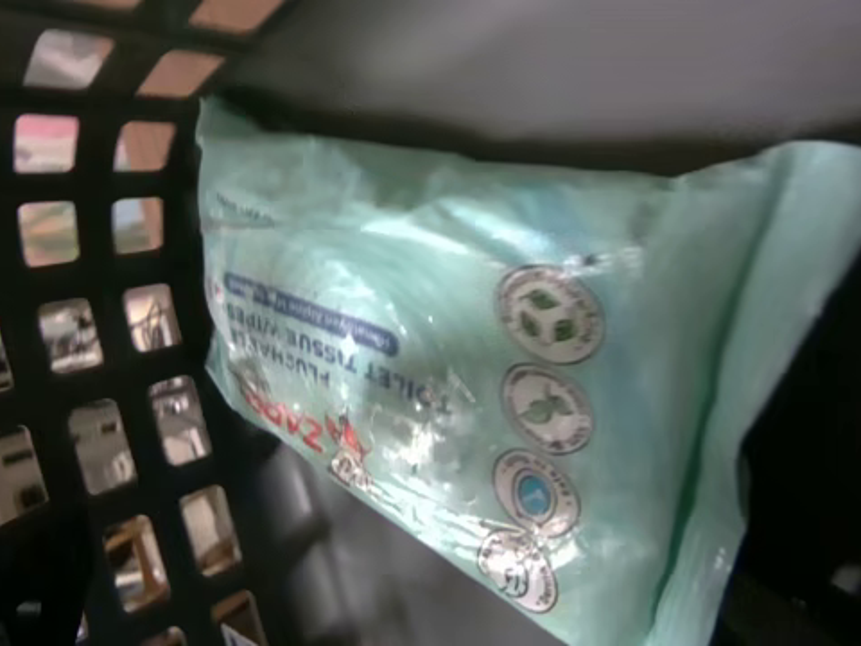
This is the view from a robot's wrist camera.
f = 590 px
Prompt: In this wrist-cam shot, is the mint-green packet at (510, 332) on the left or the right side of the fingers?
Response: To bring the tool in line with the mint-green packet at (510, 332), nudge it right.

